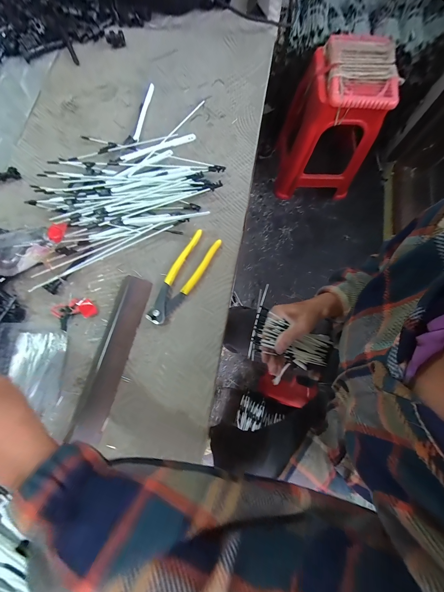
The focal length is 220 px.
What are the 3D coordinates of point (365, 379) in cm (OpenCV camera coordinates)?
(16.0, 9.3, 24.8)

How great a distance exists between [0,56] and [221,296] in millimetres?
759

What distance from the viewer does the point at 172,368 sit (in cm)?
32.5

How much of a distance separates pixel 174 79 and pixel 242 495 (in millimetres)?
713

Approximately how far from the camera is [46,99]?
47.4 cm

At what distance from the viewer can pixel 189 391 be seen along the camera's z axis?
0.319 meters

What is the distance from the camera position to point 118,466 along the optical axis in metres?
0.198

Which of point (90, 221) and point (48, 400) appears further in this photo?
point (90, 221)

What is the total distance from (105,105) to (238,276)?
842 mm

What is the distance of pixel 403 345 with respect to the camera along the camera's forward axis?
19.2cm

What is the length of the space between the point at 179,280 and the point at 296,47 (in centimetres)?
149.8

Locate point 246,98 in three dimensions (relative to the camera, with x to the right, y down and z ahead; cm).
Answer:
(5.0, -40.4, 45.3)

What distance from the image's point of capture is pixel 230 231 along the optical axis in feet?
1.235

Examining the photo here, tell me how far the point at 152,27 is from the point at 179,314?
70.2cm

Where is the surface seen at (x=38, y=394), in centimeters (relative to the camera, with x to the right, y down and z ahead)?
(-26.1, 14.0, 31.5)

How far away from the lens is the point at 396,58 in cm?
75.0

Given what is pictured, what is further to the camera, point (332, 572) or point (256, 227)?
point (256, 227)

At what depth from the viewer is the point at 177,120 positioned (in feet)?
1.428

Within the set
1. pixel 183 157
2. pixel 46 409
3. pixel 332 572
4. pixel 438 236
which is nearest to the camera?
pixel 332 572

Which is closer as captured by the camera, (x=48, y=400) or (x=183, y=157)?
(x=48, y=400)

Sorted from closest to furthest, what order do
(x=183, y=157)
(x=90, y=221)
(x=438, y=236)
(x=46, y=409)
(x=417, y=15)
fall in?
(x=438, y=236)
(x=46, y=409)
(x=90, y=221)
(x=183, y=157)
(x=417, y=15)

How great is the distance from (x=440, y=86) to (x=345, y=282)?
1211 millimetres

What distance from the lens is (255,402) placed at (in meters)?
0.973
